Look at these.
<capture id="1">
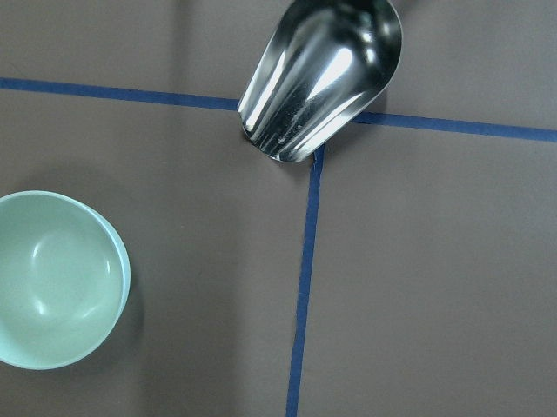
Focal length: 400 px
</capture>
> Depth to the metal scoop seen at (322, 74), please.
12.6 inches
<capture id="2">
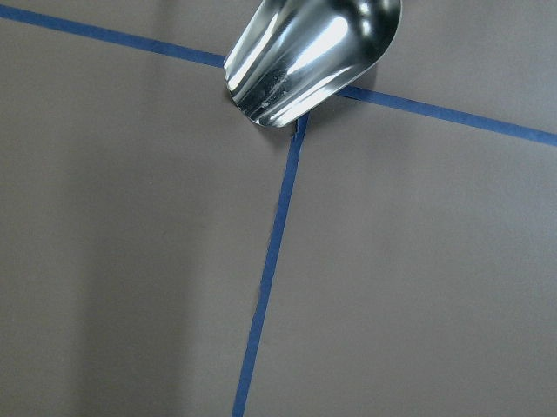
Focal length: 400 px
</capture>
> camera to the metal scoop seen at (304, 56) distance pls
12.3 inches
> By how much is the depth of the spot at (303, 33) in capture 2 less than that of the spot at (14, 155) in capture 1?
1.9 inches
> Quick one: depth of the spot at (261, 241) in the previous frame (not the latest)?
14.0 inches
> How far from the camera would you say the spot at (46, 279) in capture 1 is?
14.0 inches
